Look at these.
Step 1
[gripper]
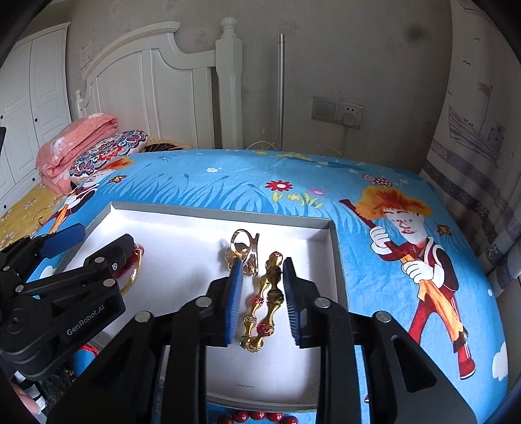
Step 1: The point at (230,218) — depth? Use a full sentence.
The range from the camera to the point at (230,218) is 21.3 centimetres.
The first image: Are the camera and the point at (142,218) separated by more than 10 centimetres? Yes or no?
yes
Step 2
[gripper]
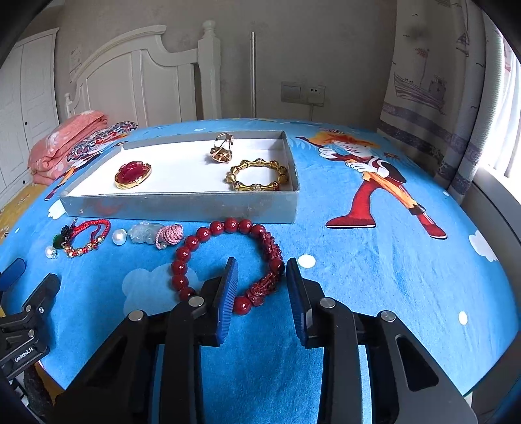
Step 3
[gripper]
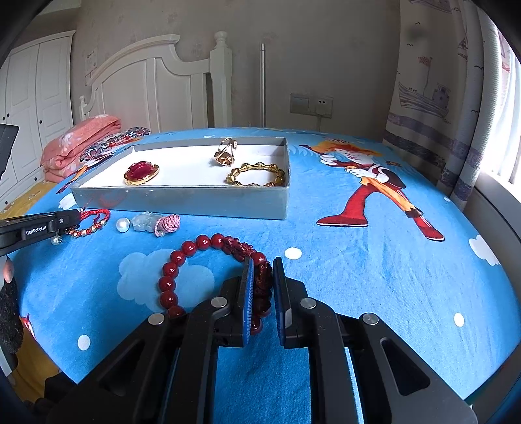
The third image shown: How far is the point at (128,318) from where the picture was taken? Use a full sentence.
The depth at the point at (128,318) is 9.5 centimetres.
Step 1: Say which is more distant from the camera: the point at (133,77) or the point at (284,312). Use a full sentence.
Of the point at (133,77) and the point at (284,312), the camera is farther from the point at (133,77).
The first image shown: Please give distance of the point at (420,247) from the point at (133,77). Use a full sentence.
From the point at (420,247) to the point at (133,77) it is 123.5 centimetres.
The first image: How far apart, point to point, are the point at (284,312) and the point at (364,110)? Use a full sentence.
The direct distance between the point at (284,312) and the point at (364,110) works out to 67.3 centimetres.
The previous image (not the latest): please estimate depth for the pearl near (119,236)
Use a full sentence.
From the lens, the pearl near (119,236) is about 14.2 centimetres away.
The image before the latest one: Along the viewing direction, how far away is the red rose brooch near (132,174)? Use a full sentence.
From where the picture was taken, the red rose brooch near (132,174) is about 21.8 centimetres away.
